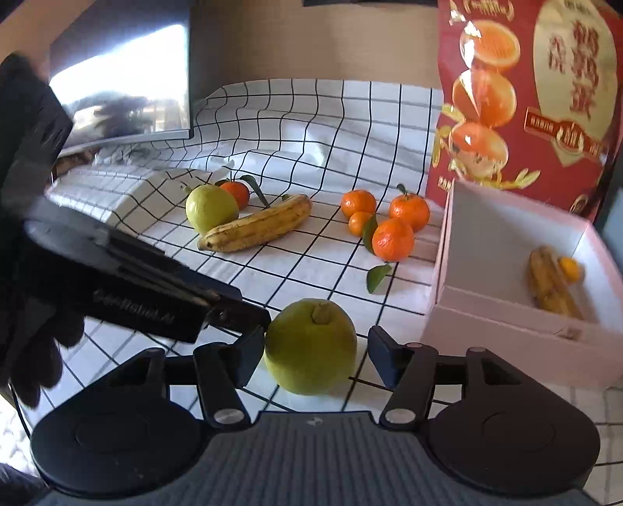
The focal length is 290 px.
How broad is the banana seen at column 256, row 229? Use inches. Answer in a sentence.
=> The banana seen at column 256, row 229 is approximately 1.3 in in width.
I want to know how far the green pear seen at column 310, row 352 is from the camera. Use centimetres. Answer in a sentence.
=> The camera sees the green pear seen at column 310, row 352 at a depth of 13.0 cm.
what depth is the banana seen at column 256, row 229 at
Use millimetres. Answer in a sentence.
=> The camera is separated from the banana seen at column 256, row 229 by 298 mm.
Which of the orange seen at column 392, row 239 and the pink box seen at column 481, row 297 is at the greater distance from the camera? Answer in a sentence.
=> Between the orange seen at column 392, row 239 and the pink box seen at column 481, row 297, the object deeper in the scene is the orange.
